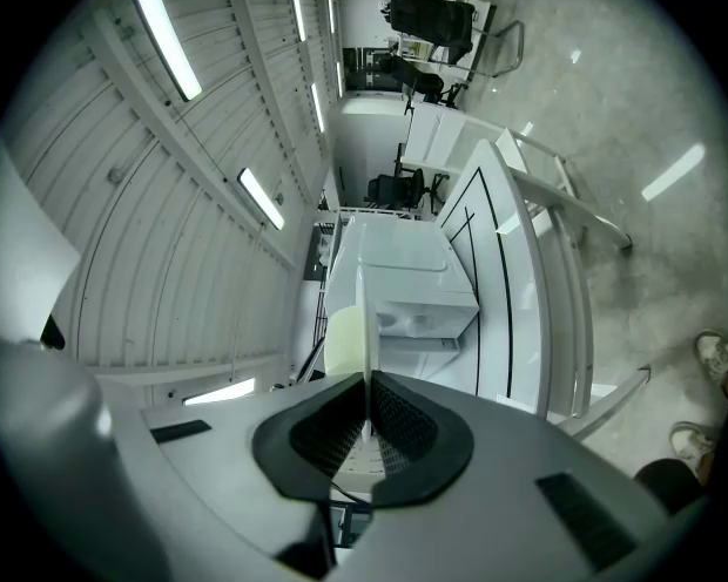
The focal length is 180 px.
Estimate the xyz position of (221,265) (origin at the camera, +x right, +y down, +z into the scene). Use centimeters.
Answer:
(-173.8, -29.8, 180.6)

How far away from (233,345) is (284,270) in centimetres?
180.3

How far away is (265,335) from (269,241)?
5.406 feet

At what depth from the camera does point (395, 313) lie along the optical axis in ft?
0.853

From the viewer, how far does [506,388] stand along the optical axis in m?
0.176

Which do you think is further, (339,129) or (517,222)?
(339,129)

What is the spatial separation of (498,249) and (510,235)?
3.2cm

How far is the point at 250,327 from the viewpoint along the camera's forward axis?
8.150ft

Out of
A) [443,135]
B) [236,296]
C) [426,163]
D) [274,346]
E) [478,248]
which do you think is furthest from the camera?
[274,346]

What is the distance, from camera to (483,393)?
220mm

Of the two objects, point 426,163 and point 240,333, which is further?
point 240,333

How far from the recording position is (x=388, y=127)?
3327 millimetres

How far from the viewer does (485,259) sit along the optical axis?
254 mm

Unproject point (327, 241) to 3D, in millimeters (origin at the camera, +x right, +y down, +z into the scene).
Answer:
(-778, -1044, 3568)

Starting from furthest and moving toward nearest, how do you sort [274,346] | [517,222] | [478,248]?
[274,346]
[478,248]
[517,222]

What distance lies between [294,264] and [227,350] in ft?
6.593

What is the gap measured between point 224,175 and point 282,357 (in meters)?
3.232

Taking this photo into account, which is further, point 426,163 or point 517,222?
point 426,163

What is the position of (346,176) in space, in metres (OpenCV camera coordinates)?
(-0.548, -3.555, 4.873)

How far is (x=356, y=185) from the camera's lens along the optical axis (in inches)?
204.14

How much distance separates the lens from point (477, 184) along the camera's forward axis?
267 mm

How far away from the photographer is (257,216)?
227.8 centimetres

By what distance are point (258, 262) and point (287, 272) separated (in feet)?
3.246
